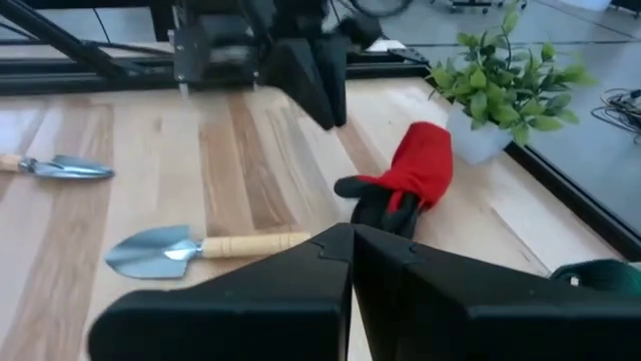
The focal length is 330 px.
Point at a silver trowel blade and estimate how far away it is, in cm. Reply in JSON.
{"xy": [152, 255], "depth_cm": 27.3}
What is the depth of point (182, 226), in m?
0.297
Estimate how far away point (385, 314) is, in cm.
7.5
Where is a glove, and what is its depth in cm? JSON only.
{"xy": [397, 195], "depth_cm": 29.7}
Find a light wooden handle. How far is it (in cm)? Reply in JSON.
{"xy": [221, 247], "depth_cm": 27.6}
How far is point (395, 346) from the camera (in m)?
0.069
